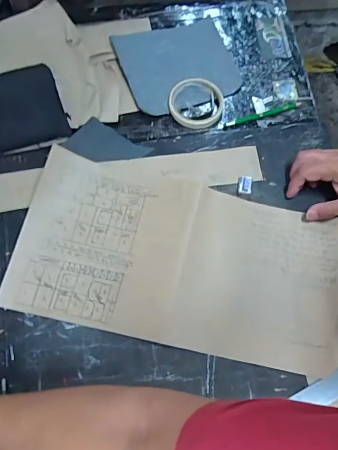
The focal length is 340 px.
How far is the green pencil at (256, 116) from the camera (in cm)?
56.7
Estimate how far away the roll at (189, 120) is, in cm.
55.5
